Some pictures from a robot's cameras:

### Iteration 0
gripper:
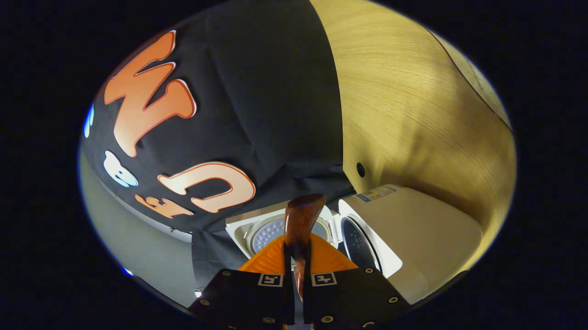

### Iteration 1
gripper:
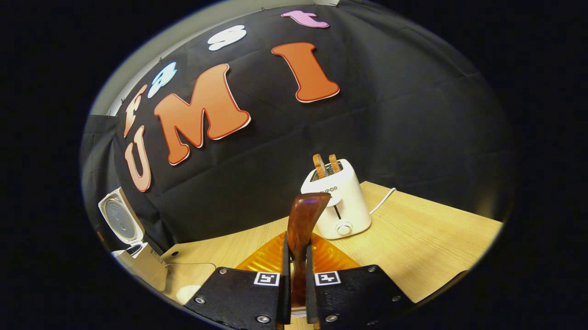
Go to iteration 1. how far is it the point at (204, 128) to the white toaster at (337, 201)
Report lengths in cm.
42.5 cm.

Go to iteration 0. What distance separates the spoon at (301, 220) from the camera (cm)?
9.6 cm.

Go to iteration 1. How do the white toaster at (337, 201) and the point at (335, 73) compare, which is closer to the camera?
The white toaster at (337, 201).

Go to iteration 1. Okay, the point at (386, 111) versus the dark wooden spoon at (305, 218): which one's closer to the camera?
The dark wooden spoon at (305, 218).

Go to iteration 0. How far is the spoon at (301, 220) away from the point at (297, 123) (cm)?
32.2 cm.

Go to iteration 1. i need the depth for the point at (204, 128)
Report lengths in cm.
36.9 cm.

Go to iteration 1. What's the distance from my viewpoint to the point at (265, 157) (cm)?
42.7 cm.

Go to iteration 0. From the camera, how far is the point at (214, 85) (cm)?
22.1 cm.

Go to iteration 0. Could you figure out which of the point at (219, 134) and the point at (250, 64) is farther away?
The point at (219, 134).

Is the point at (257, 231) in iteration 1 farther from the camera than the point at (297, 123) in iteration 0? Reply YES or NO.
YES.

